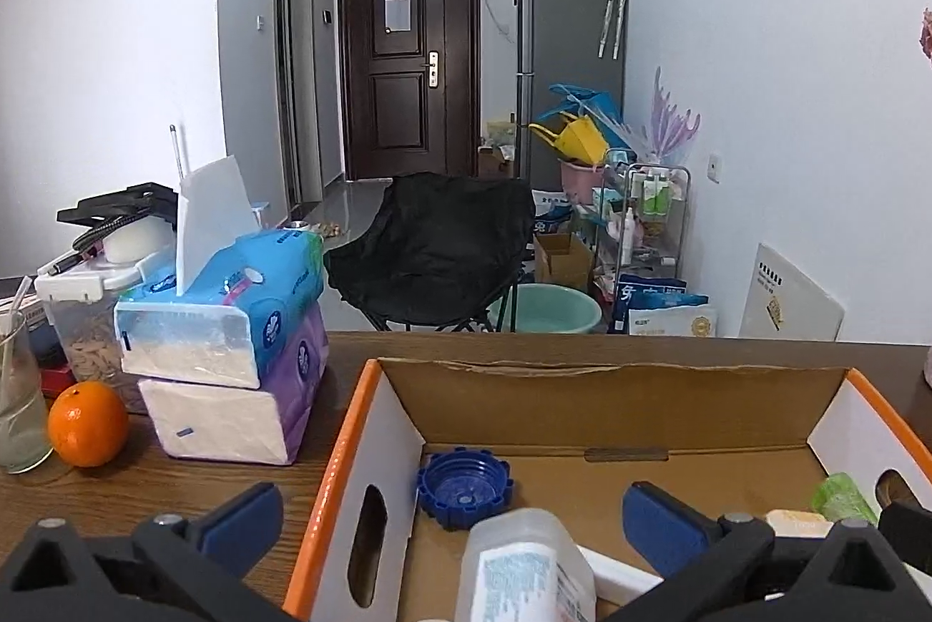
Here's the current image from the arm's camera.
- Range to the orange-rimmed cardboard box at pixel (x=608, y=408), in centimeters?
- 32.4 cm
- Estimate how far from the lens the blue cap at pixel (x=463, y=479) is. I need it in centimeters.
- 29.8 cm
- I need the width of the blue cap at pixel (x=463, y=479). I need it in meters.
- 0.053 m
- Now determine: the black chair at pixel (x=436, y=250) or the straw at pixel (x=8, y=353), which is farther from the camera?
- The black chair
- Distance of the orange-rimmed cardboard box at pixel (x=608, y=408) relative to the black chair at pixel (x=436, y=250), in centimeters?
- 132.5 cm
